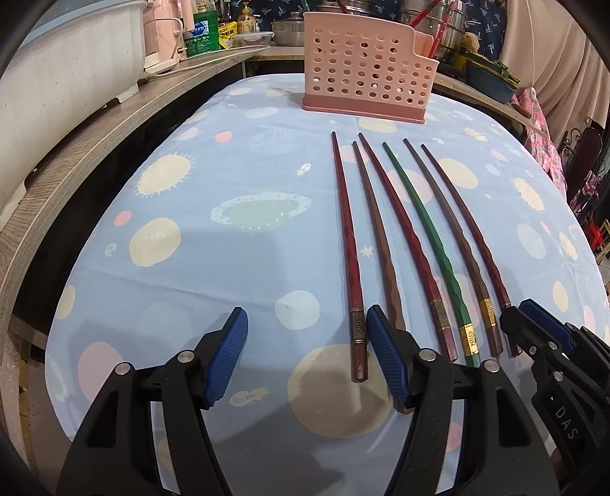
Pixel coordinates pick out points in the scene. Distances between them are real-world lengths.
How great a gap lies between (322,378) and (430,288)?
84 millimetres

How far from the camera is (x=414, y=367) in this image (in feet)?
0.23

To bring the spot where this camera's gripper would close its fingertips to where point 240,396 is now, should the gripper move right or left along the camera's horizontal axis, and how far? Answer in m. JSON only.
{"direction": "left", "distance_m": 0.033}

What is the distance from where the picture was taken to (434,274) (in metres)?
0.14

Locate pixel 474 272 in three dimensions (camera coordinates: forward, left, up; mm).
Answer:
(137, -122, -18)

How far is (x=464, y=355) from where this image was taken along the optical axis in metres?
0.11

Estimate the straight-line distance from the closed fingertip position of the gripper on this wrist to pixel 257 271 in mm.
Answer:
37

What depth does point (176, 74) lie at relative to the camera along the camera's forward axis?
28.8 centimetres

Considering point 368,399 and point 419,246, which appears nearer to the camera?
point 368,399

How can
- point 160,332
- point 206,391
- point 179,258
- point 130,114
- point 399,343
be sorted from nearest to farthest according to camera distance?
point 206,391 → point 399,343 → point 160,332 → point 179,258 → point 130,114

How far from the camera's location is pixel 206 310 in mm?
125

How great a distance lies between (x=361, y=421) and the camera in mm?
90

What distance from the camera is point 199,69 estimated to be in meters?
0.29

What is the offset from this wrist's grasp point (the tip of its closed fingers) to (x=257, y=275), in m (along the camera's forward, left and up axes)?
(0.008, 0.029, 0.018)

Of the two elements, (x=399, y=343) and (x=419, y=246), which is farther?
(x=419, y=246)

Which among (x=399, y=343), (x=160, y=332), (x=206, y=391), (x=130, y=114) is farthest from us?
(x=130, y=114)

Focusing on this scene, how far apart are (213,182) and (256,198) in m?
0.05

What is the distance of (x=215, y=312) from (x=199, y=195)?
0.347 feet

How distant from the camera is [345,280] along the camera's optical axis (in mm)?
138

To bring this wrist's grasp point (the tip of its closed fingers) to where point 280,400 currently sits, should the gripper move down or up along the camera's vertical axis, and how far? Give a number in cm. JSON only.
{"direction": "down", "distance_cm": 4.1}

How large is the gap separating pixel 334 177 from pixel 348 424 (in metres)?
0.18

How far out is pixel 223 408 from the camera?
0.09 metres

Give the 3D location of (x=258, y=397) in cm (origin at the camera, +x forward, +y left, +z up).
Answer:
(9.8, 2.4, -7.4)

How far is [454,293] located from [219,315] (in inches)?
5.74

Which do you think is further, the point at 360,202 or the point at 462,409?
the point at 360,202

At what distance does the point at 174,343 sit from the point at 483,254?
0.738 feet

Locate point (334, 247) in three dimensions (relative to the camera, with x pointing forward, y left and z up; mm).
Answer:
(152, -19, 0)
